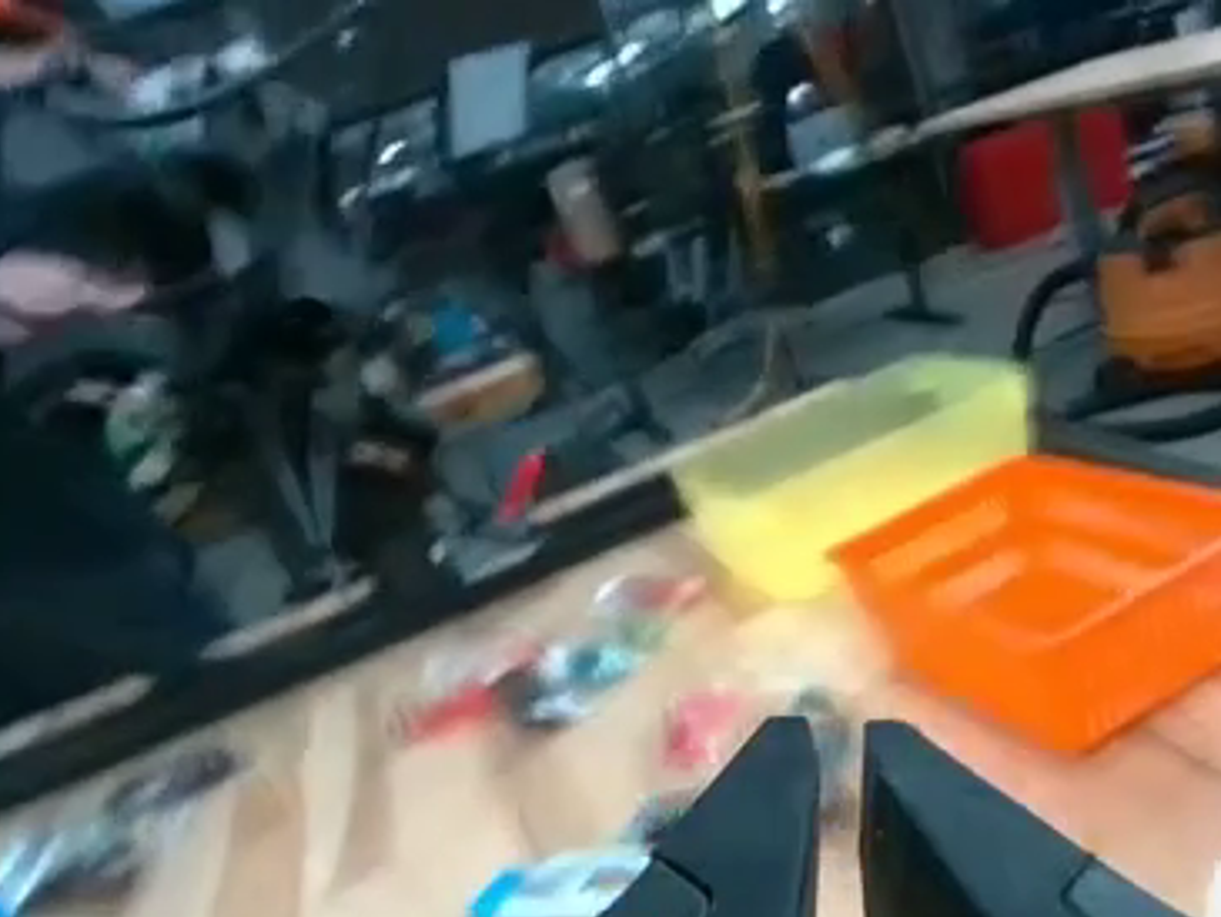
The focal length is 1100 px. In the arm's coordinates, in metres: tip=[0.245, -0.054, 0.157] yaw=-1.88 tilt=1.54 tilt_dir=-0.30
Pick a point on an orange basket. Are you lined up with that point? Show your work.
Orange basket: at (1052, 587)
Going straight down, the gripper lands: below the picture
Offset right in the picture ≈ 0.080 m
Offset up in the picture ≈ 0.368 m
Picture right, in the arm's axes = (cos(yaw), sin(yaw)) = (cos(-1.88), sin(-1.88)) = (-0.304, -0.953)
Picture up, in the arm's axes = (-sin(yaw), cos(yaw)) = (0.953, -0.304)
Move = offset right * picture right + offset up * picture up = 0.080 * (-0.304, -0.953) + 0.368 * (0.953, -0.304) = (0.326, -0.188) m
New position = tip + move = (0.245, -0.054) + (0.326, -0.188) = (0.571, -0.242) m
Length of the move = sqrt(0.326^2 + (-0.188)^2) = 0.376 m
Lined up (within 0.02 m)? 0.376 >= 0.02, so no
